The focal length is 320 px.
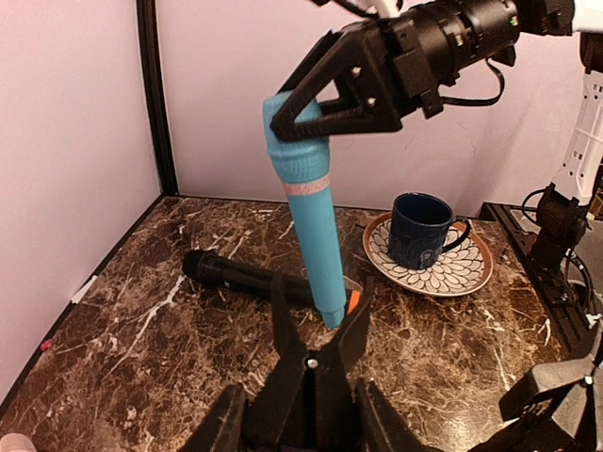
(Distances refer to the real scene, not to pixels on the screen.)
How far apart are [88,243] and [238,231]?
266 millimetres

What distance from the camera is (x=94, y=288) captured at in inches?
16.79

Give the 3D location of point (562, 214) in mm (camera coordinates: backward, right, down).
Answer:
(-370, 407, -20)

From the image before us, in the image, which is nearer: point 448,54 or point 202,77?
point 448,54

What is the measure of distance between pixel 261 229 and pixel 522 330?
1.466ft

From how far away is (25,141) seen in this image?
0.316 m

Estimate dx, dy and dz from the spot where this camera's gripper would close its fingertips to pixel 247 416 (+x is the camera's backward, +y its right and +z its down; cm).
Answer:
(2.0, -1.4, -0.6)

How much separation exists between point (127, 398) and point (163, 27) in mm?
643

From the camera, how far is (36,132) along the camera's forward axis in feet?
1.091

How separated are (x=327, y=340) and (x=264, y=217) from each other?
28.5 cm

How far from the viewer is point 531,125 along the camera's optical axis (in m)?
0.531

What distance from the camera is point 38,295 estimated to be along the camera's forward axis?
35.5 centimetres

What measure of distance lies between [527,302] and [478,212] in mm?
315

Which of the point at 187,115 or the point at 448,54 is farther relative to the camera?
the point at 187,115

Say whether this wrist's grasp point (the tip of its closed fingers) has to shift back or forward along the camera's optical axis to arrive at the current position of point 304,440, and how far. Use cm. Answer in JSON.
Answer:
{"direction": "back", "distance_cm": 1.8}

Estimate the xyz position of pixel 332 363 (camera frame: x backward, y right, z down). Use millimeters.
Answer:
(-96, 12, 43)

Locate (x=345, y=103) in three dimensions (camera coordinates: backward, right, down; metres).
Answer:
(-0.229, 0.039, -0.093)

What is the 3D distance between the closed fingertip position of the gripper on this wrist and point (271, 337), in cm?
29.0

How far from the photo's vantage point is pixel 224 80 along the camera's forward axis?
584 mm

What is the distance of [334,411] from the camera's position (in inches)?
3.00

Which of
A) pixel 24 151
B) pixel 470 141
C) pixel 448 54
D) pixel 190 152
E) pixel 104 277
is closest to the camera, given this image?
pixel 448 54

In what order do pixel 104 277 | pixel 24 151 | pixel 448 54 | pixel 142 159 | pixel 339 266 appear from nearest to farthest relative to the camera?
1. pixel 448 54
2. pixel 339 266
3. pixel 24 151
4. pixel 104 277
5. pixel 142 159

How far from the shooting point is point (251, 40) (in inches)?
20.98

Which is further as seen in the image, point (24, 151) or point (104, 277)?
point (104, 277)

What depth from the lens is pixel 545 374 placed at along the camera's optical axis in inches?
3.36

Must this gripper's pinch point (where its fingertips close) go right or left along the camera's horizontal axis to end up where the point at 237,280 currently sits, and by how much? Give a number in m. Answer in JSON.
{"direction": "left", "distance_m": 0.075}

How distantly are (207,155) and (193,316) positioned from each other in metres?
0.401
